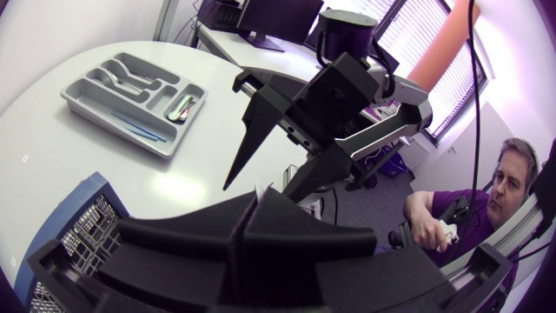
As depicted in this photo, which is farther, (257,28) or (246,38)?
(246,38)

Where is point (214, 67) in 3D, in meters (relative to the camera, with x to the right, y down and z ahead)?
(-0.232, -0.310, 0.757)

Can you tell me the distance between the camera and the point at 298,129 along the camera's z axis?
18.1cm

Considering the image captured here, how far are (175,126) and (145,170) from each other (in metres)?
0.12

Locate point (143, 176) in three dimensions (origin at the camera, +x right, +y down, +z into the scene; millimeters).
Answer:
(-249, 69, 328)

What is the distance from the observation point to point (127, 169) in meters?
0.32

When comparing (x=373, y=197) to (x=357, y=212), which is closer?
(x=357, y=212)

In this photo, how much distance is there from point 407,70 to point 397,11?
2.836 feet

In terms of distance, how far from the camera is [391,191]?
220.8 cm

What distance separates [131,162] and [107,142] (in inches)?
3.28

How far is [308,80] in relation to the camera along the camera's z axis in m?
1.22

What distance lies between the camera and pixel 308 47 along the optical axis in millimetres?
2081

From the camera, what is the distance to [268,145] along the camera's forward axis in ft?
1.88

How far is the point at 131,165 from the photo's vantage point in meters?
0.33

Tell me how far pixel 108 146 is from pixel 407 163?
3796 millimetres

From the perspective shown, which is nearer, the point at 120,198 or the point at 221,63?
the point at 120,198

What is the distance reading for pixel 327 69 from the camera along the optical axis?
139mm
